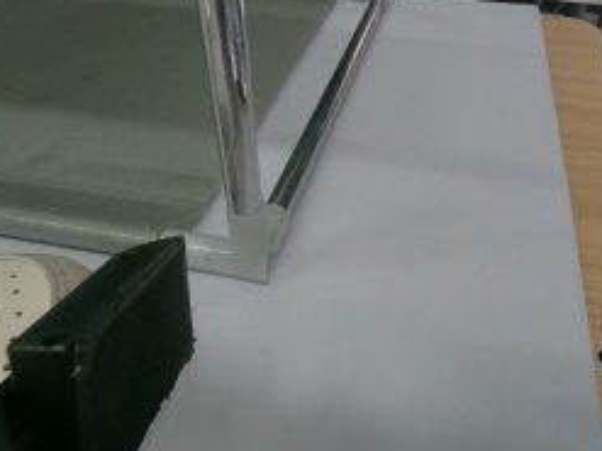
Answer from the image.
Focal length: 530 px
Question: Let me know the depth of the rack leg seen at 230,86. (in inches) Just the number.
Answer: 5.0

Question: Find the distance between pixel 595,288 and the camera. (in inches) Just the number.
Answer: 6.5

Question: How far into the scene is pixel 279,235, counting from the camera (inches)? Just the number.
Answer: 6.8

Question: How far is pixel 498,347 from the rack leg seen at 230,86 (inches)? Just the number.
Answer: 3.9

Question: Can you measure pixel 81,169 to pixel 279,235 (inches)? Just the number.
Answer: 3.6

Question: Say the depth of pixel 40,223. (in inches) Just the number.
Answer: 7.2

